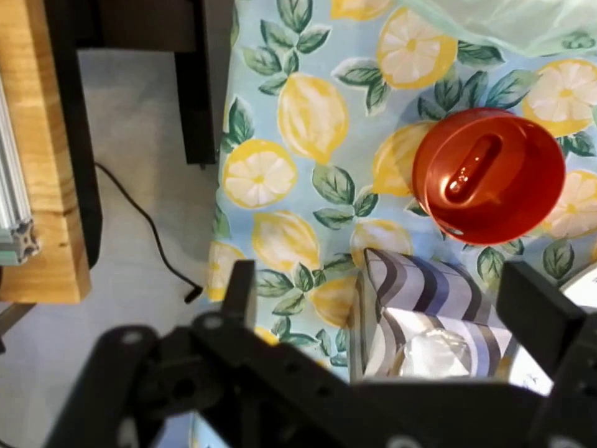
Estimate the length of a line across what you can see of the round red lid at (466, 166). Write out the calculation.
Actual span: about 12.9 cm
Edges: (420, 143), (552, 209)
Span in the image = sqrt((552 - 420)^2 + (209 - 143)^2) = 148 px
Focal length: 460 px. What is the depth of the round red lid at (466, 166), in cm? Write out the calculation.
Depth = focal length * actual span / span in the image = 460 * 12.9 / 148 = 40.1 cm
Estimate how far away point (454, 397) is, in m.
0.092
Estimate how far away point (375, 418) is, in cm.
7.5
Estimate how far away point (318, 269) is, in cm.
50.9
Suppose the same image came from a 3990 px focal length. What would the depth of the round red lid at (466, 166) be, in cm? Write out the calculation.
Depth = focal length * actual span / span in the image = 3990 * 12.9 / 148 = 347.8 cm
